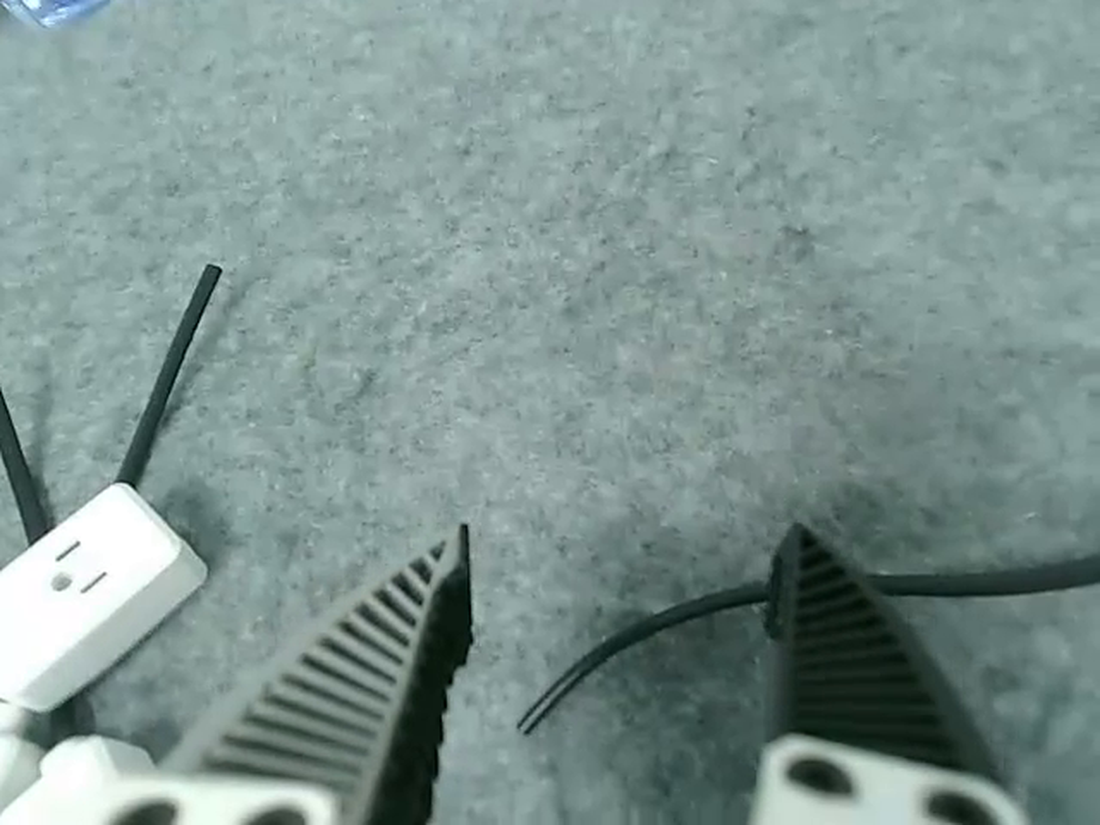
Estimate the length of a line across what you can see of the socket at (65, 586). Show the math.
Physical span: about 3.4 cm
Opposite edges: (32, 545), (122, 656)
Span in pixels = sqrt((122 - 32)^2 + (656 - 545)^2) = 143 px
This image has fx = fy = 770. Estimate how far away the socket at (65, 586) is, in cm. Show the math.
Distance from the camera = focal length * physical span / span in pixels = 770 * 3.4 / 143 = 18.3 cm
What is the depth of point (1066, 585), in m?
0.160
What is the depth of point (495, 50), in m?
0.282
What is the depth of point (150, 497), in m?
0.217
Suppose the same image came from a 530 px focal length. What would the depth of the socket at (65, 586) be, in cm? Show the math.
Distance from the camera = focal length * physical span / span in pixels = 530 * 3.4 / 143 = 12.6 cm
